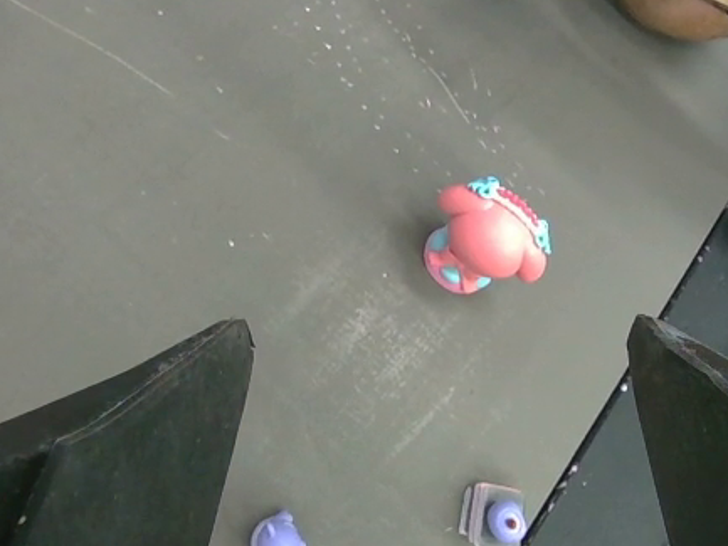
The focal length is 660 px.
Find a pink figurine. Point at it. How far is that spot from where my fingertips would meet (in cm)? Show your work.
Where the fingertips would meet: pixel (436, 336), depth ≈ 14.9 cm
Pink figurine: pixel (493, 237), depth ≈ 29.0 cm
Ahead = object depth − fingertip depth = 29.0 − 14.9 = 14.1 cm
Right of the fingertips ≈ 2.6 cm
Down from the fingertips ≈ -2.5 cm
Total distance = √(ahead² + right² + down²) = √(14.1² + 2.6² + (-2.5)²) = 14.6 cm
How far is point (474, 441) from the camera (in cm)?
31.1
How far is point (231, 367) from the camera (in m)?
0.137
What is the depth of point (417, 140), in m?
0.351
